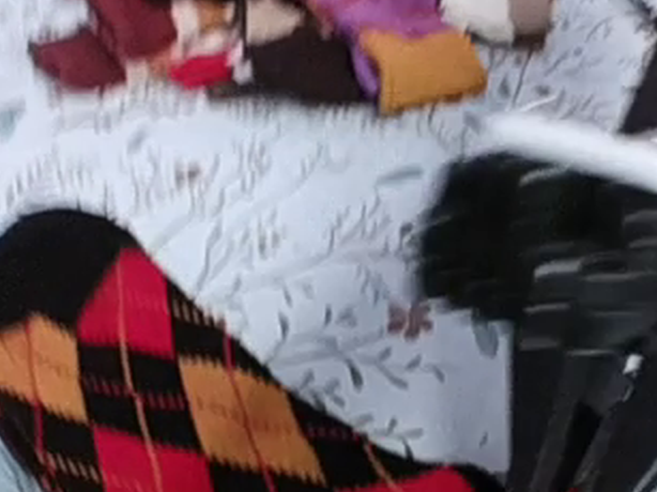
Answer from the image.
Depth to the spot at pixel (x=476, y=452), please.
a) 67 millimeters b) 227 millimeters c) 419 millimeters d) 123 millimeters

b)

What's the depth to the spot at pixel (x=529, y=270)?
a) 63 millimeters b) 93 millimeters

b)

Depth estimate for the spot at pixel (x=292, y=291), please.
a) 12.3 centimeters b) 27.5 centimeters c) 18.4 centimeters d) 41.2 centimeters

b)

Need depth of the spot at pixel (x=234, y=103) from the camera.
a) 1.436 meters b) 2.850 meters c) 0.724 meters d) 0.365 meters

d)

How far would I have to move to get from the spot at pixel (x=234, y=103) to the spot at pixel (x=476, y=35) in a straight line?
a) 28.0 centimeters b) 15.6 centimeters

b)

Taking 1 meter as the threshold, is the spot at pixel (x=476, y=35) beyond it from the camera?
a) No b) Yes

a)

